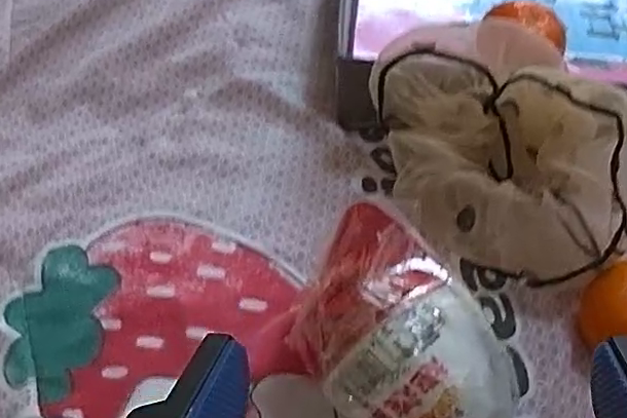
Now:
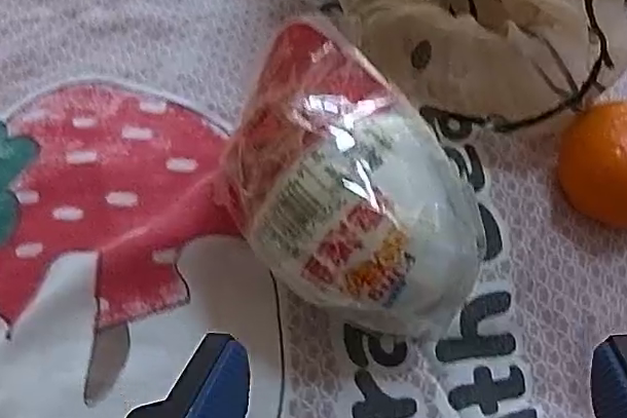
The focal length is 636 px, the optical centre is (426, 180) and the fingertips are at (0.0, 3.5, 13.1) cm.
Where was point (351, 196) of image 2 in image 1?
[413, 365]
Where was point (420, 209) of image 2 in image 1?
[468, 372]
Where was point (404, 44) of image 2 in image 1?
[450, 206]
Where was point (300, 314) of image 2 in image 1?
out of view
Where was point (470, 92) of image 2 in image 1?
[506, 250]
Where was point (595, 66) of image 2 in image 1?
[616, 235]
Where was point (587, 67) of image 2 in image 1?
[609, 234]
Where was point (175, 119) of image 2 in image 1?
[244, 260]
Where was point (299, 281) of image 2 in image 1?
out of view
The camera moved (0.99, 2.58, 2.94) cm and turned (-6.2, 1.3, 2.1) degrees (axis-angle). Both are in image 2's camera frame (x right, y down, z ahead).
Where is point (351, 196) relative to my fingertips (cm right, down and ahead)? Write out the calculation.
In image 1: (413, 365)
Lens distortion: small
With the camera's turn undone = (413, 365) rotated by (6.2, -1.3, -2.1) degrees = (404, 293)
Shift in y = 293 - 196 = 97 px
Pixels from centre = 293 - 180 = 113 px
Depth = (focal length * move down - pixels from centre * move ahead) / shift = (636 * 2.58 - 113 * 2.94) / 97 = (1640.88 - 332.22) / 97 = 1308.66 / 97 = 13.5 cm
Right of the camera = (x - centre x) * depth / focal length = (351 - 426) * 13.5 / 636 = -1.6 cm
Down from the camera = (y - centre y) * depth / focal length = (196 - 180) * 13.5 / 636 = 0.3 cm
Offset = (right, down, depth) - fingertips = (-1.6, 0.3, 13.5) - (0.0, 3.5, 13.1) = (-1.6, -3.2, 0.4) cm
Between the fingers? no
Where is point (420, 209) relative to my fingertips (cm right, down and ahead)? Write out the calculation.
In image 1: (468, 372)
Lens distortion: too large to triangulate
Depth: about 13.2 cm
Right of the camera = (x - centre x) * depth / focal length = (420 - 426) * 13.2 / 636 = -0.1 cm
Down from the camera = (y - centre y) * depth / focal length = (209 - 180) * 13.2 / 636 = 0.6 cm
Offset = (right, down, depth) - fingertips = (-0.1, 0.6, 13.2) - (0.0, 3.5, 13.1) = (-0.1, -2.9, 0.1) cm
Between the fingers? no
